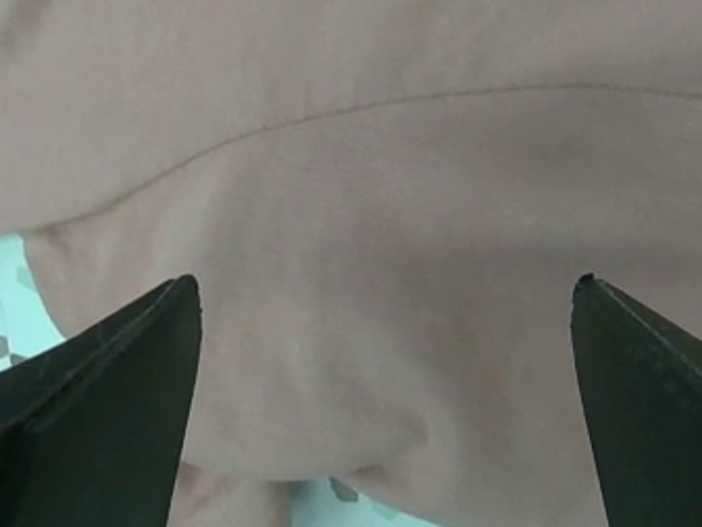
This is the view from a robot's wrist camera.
From where this photo was taken, how far away is the surface at (646,369), in centimeters? A rough figure will do. Answer in JSON. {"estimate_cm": 11}
From where this photo was taken, how far away is the surface at (105,448), in centimeters? A rough figure will do. Answer in JSON. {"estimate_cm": 10}
From where this photo was taken, how far away is the surface at (298,42), in centimeters? A rough figure will do. Answer in JSON. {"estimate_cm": 21}
From where this photo was taken, how far away is the surface at (538,230), in centimeters? A rough figure will do. Answer in JSON. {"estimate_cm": 21}
From where this photo was taken, how far away is the surface at (490,319), in centimeters? A rough figure will do. Answer in JSON. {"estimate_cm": 22}
From where this photo was taken, how far away is the surface at (111,80), in centimeters? A rough figure will do. Answer in JSON. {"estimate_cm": 23}
